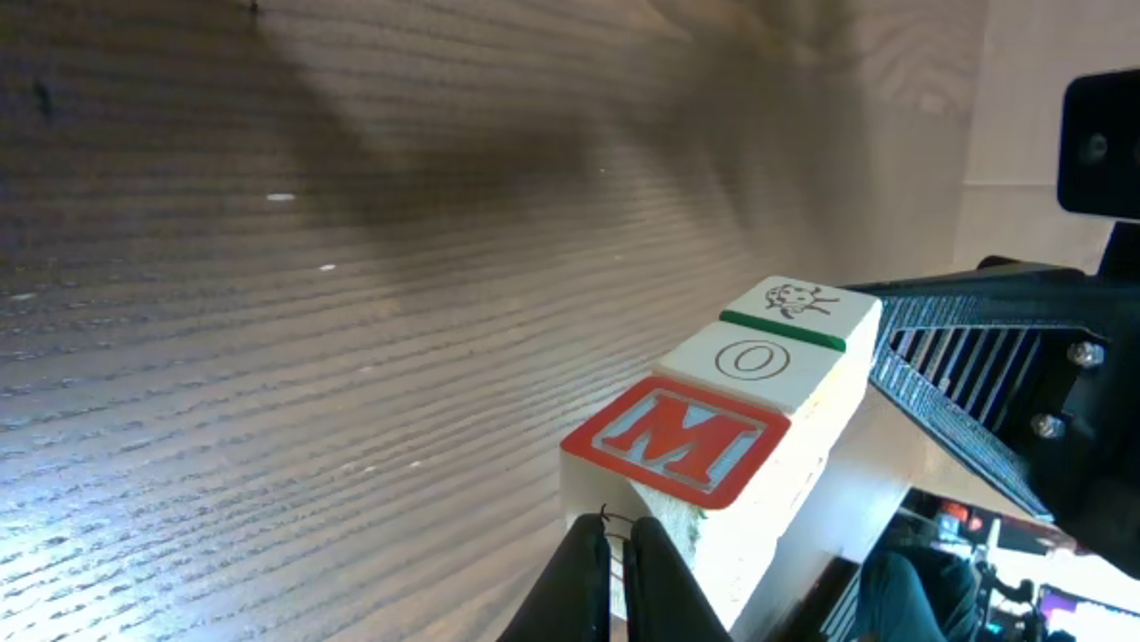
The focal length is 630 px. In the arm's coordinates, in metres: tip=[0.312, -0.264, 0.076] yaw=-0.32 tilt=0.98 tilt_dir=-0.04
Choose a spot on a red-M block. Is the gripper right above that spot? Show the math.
Red-M block: pixel (673, 443)
Going straight down, the gripper lands at: (311, 424)
Offset right in the image ≈ 0.014 m
Offset up in the image ≈ 0.013 m, after correcting for the viewing angle (in raw pixels, the point is below the landing spot)
Image right, in the arm's axes = (cos(yaw), sin(yaw)) = (cos(-0.32), sin(-0.32)) = (0.949, -0.315)
Image up, in the arm's axes = (-sin(yaw), cos(yaw)) = (0.315, 0.949)
Move = offset right × image right + offset up × image up = 0.014 × (0.949, -0.315) + 0.013 × (0.315, 0.949) = (0.017, 0.008) m
New position = tip + move = (0.312, -0.264) + (0.017, 0.008) = (0.329, -0.256) m
Distance to move = √(0.017² + 0.008²) = 0.019 m
Lined up (within 0.02 m)? 0.019 < 0.02, so yes
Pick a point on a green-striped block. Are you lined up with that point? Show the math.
Green-striped block: pixel (798, 306)
Going straight down, the gripper lands at: (311, 424)
Offset right in the image ≈ 0.071 m
Offset up in the image ≈ 0.027 m
Image right, in the arm's axes = (cos(yaw), sin(yaw)) = (cos(-0.32), sin(-0.32)) = (0.949, -0.315)
Image up, in the arm's axes = (-sin(yaw), cos(yaw)) = (0.315, 0.949)
Move = offset right × image right + offset up × image up = 0.071 × (0.949, -0.315) + 0.027 × (0.315, 0.949) = (0.076, 0.003) m
New position = tip + move = (0.312, -0.264) + (0.076, 0.003) = (0.388, -0.261) m
Distance to move = √(0.076² + 0.003²) = 0.076 m
Lined up (within 0.02 m)? 0.076 ≥ 0.02, so no
